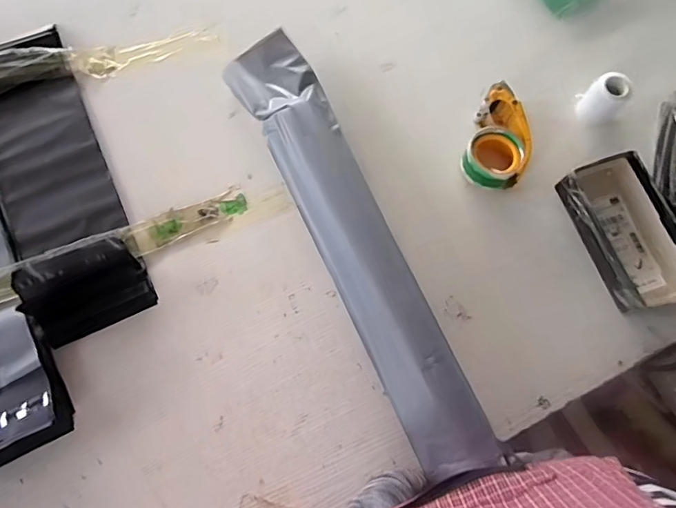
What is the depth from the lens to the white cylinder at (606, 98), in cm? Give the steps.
Opposite edges: (579, 120), (628, 78)
True size parallel to the image plane ≈ 10.1 cm
Size in pixels = √((628 − 579)² + (120 − 78)²) = 65 px
Focal length ≈ 450 px
Depth = focal length × true size / size in pixels = 450 × 10.1 / 65 = 69.9 cm
